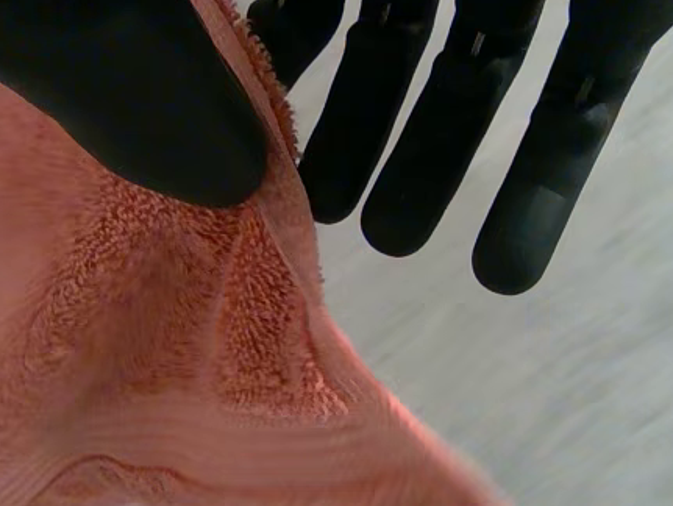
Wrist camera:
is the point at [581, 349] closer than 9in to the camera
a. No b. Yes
a
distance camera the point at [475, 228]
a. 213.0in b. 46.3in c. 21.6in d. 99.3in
c
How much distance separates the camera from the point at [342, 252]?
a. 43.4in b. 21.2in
b
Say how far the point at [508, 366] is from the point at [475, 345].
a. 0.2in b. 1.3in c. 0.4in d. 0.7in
b
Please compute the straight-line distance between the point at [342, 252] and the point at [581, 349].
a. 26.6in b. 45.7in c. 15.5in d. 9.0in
d
